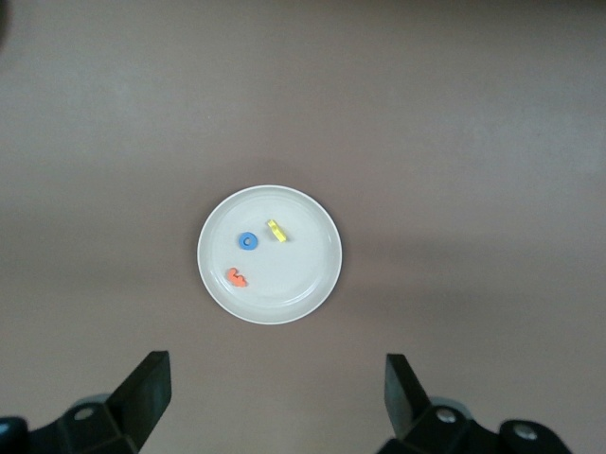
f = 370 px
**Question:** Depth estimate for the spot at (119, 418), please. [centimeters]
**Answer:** 11.0 centimeters

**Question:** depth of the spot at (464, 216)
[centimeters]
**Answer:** 53.0 centimeters

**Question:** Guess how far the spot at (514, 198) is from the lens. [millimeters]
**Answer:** 528 millimeters

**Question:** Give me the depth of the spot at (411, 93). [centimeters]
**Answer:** 49.6 centimeters

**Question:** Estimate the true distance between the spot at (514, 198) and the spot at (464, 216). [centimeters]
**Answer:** 7.7 centimeters

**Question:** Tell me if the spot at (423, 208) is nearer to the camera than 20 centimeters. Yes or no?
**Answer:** No

